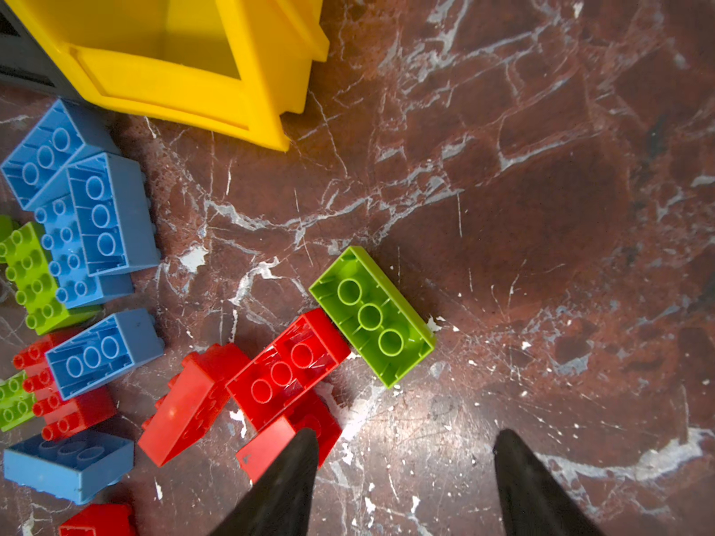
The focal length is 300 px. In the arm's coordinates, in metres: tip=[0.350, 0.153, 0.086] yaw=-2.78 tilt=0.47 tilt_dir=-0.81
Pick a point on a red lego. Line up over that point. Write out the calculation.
Red lego: pixel (194, 403)
Going straight down, the gripper lands at: (431, 359)
Gap right in the image ≈ -0.128 m
Gap up in the image ≈ -0.021 m
Image right, in the arm's axes = (cos(yaw), sin(yaw)) = (cos(-2.78), sin(-2.78)) = (-0.935, -0.354)
Image up, in the arm's axes = (-sin(yaw), cos(yaw)) = (0.354, -0.935)
Move = gap right × image right + gap up × image up = -0.128 × (-0.935, -0.354) + (-0.021) × (0.354, -0.935) = (0.112, 0.065) m
Goal = tip + move = (0.350, 0.153) + (0.112, 0.065) = (0.462, 0.218) m
Distance to move = √(0.112² + 0.065²) = 0.129 m
Lined up before moving (within 0.02 m)? 0.129 ≥ 0.02, so no
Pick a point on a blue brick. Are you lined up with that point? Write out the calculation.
Blue brick: pixel (119, 343)
Going straight down, the gripper lands at: (431, 359)
Gap right in the image ≈ -0.191 m
Gap up in the image ≈ 0.004 m
Image right, in the arm's axes = (cos(yaw), sin(yaw)) = (cos(-2.78), sin(-2.78)) = (-0.935, -0.354)
Image up, in the arm's axes = (-sin(yaw), cos(yaw)) = (0.354, -0.935)
Move = gap right × image right + gap up × image up = -0.191 × (-0.935, -0.354) + 0.004 × (0.354, -0.935) = (0.180, 0.064) m
Goal = tip + move = (0.350, 0.153) + (0.180, 0.064) = (0.530, 0.217) m
Distance to move = √(0.180² + 0.064²) = 0.191 m
Lined up (within 0.02 m)? 0.191 ≥ 0.02, so no
